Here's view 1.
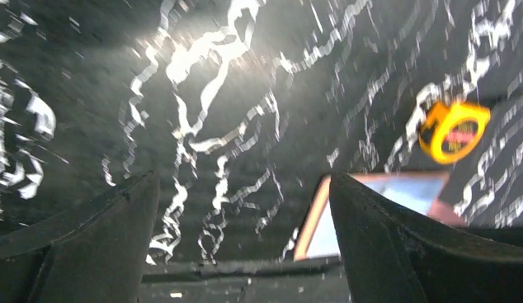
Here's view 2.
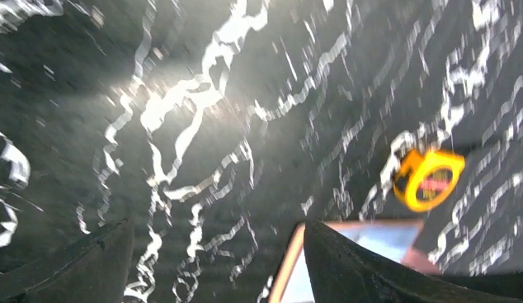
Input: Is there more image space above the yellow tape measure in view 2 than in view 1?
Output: yes
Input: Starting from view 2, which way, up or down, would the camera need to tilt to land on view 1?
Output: down
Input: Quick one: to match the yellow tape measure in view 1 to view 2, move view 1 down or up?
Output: down
